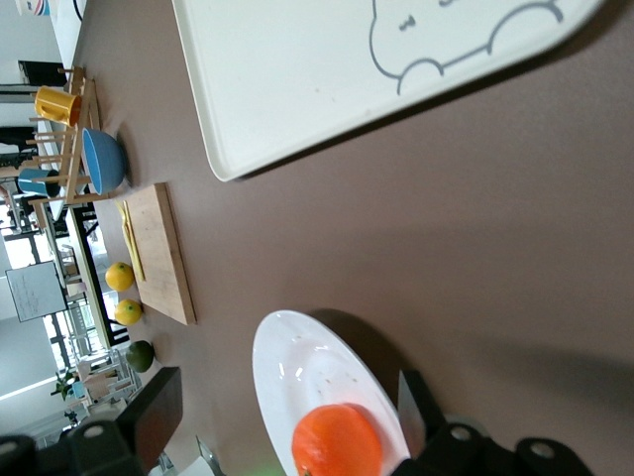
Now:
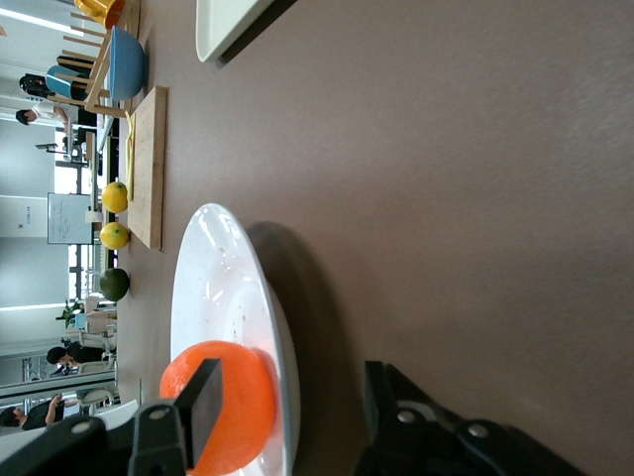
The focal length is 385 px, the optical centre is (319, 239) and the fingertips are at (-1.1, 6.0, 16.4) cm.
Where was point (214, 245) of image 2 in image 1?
[287, 337]
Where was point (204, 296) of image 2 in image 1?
[282, 373]
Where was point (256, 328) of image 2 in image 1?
[344, 388]
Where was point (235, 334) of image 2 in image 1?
[320, 393]
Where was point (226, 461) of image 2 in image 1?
out of view
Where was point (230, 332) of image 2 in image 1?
[314, 392]
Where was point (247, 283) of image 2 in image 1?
[324, 356]
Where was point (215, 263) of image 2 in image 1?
[289, 348]
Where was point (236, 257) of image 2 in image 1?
[308, 340]
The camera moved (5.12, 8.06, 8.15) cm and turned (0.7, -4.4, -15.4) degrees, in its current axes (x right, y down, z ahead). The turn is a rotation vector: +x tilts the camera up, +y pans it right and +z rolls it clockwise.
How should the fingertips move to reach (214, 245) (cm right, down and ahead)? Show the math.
In image 1: (287, 337)
Lens distortion: small
With the camera's turn undone = (287, 337) rotated by (-0.7, 4.4, 15.4) degrees = (291, 333)
Disparity in y = 333 - 245 = 88 px
Pixels from centre = 333 - 239 = 94 px
Depth = (focal length * move down - pixels from centre * move ahead) / disparity = (385 * 8.06 - 94 * 8.15) / 88 = (3103.1 - 766.1) / 88 = 2337 / 88 = 26.6 cm
Right of the camera = (x - centre x) * depth / focal length = (214 - 319) * 26.6 / 385 = -7.3 cm
Down from the camera = (y - centre y) * depth / focal length = (245 - 239) * 26.6 / 385 = 0.4 cm
From the fingertips = (right, down, depth) - fingertips = (-7.3, 0.4, 26.6) - (-1.1, 6.0, 16.4) = (-6.2, -5.6, 10.2) cm
Between the fingers? no
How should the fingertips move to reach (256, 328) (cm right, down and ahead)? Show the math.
In image 1: (344, 388)
Lens distortion: small
With the camera's turn undone = (344, 388) rotated by (-0.7, 4.4, 15.4) degrees = (332, 399)
Disparity in x = 332 - 256 = 76 px
Pixels from centre = 332 - 319 = 13 px
Depth = (focal length * move right - pixels from centre * move ahead) / disparity = (385 * 5.12 - 13 * 8.15) / 76 = (1971.2 - 105.95) / 76 = 1865.25 / 76 = 24.5 cm
Right of the camera = (x - centre x) * depth / focal length = (256 - 319) * 24.5 / 385 = -4.0 cm
Down from the camera = (y - centre y) * depth / focal length = (328 - 239) * 24.5 / 385 = 5.7 cm
From the fingertips = (right, down, depth) - fingertips = (-4.0, 5.7, 24.5) - (-1.1, 6.0, 16.4) = (-2.9, -0.3, 8.1) cm
Between the fingers? no
